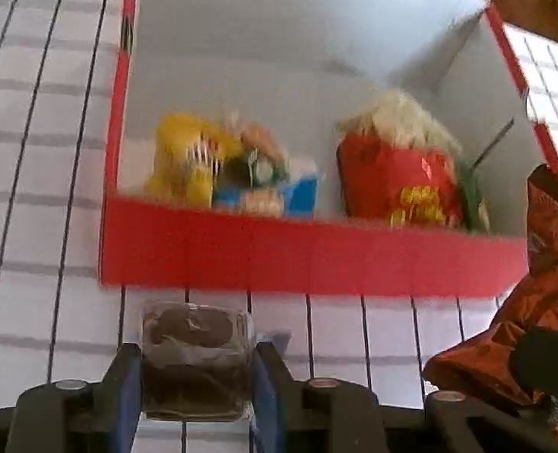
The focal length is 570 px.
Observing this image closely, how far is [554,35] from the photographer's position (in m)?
2.159

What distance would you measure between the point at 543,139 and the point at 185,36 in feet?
0.889

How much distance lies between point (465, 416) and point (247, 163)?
0.926ft

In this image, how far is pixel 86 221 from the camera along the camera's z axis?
0.340m

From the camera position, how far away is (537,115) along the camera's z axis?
0.535 meters

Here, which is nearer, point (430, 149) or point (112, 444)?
point (112, 444)

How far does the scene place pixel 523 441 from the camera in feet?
0.267

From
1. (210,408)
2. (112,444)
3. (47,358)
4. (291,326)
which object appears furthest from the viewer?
(291,326)

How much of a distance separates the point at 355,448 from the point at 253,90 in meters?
0.378

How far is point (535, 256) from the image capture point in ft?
0.619

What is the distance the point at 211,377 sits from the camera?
138mm

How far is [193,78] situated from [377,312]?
21.8 centimetres

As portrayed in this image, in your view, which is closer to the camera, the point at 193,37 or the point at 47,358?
the point at 47,358

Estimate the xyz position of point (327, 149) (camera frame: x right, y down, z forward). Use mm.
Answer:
(36, -57, 425)

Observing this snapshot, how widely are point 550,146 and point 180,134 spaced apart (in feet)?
0.786

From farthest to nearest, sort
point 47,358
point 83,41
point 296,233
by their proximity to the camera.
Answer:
point 83,41 > point 47,358 > point 296,233

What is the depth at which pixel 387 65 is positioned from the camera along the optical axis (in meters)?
0.466

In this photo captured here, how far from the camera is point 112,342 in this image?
310 mm

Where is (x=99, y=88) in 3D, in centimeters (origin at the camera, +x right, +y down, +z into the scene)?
(-12.9, -10.1, 39.4)

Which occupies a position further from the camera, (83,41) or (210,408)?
(83,41)

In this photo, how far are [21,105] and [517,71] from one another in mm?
355

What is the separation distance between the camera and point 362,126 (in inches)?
16.15

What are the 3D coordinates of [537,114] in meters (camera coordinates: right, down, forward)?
(0.268, -0.112, 0.537)
